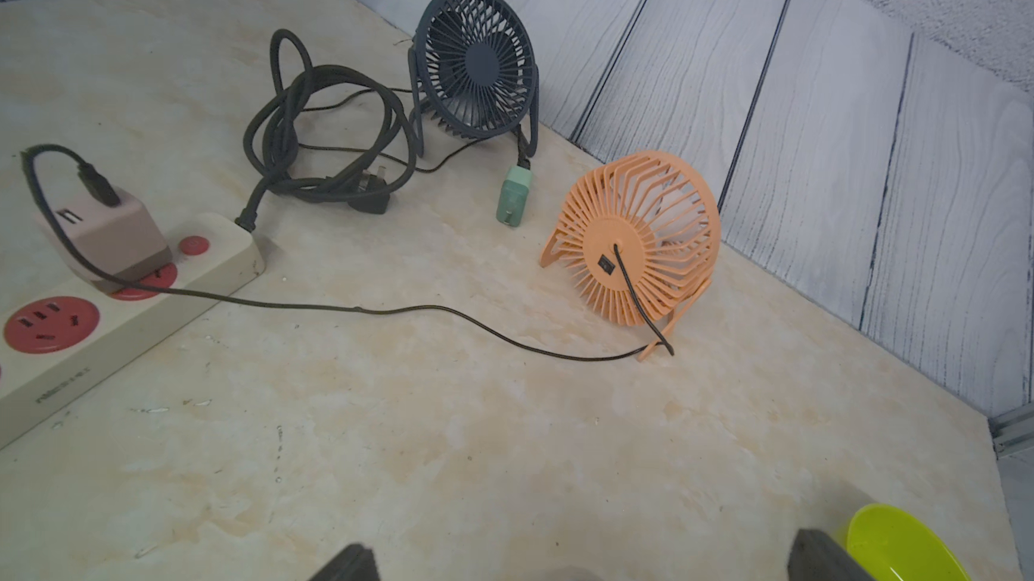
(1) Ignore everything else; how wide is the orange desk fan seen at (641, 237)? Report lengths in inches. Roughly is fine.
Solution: Probably around 5 inches.
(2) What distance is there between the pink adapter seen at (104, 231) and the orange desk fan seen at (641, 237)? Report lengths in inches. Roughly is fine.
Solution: Just about 13 inches.
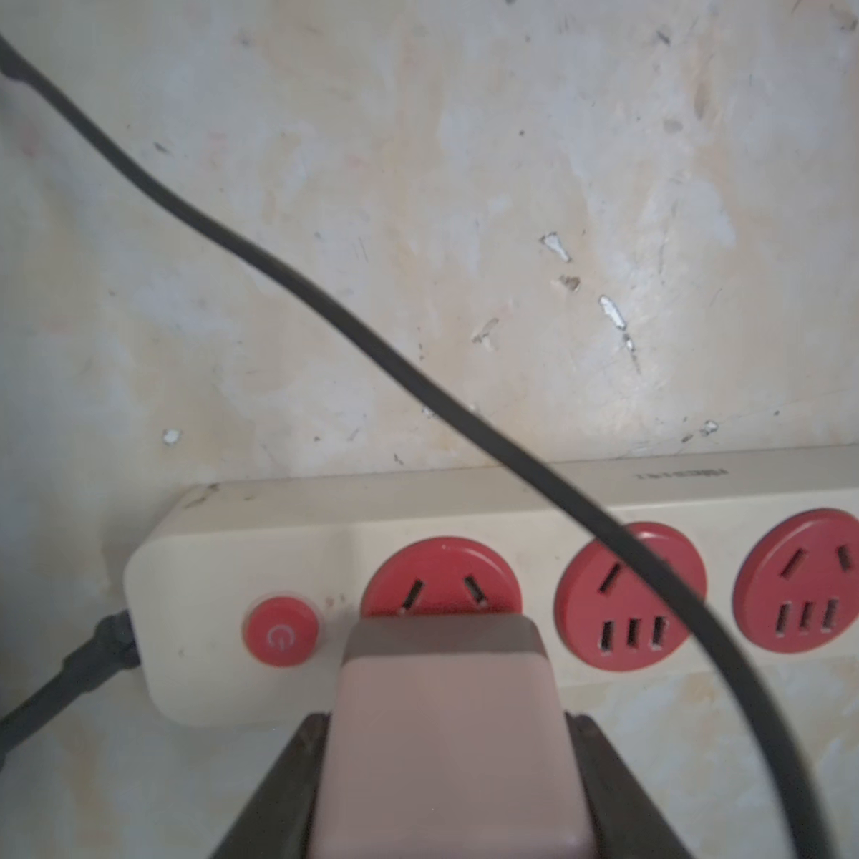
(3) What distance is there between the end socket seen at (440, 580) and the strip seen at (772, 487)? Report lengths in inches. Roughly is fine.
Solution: Just about 3 inches.
